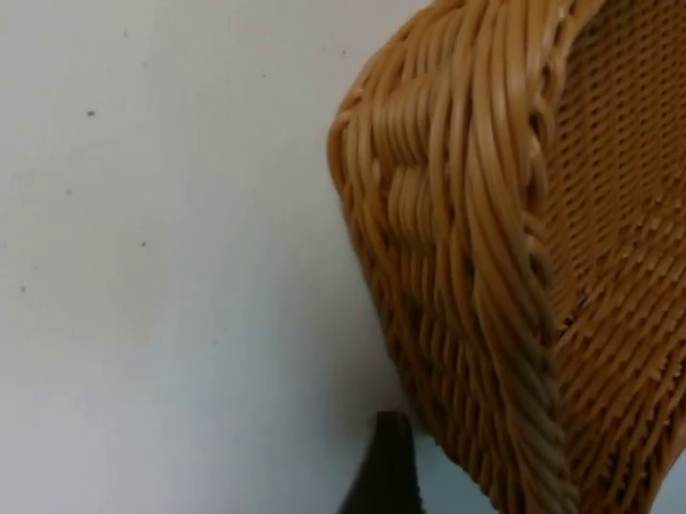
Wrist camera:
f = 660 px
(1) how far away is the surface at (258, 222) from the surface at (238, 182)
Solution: 1.1 cm
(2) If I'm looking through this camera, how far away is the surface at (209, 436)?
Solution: 15.8 cm
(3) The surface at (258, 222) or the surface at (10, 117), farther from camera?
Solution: the surface at (258, 222)
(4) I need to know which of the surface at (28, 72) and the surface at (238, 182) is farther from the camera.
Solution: the surface at (238, 182)
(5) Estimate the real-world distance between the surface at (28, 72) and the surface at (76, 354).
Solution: 5.4 cm
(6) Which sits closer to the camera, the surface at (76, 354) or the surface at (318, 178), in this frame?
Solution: the surface at (76, 354)
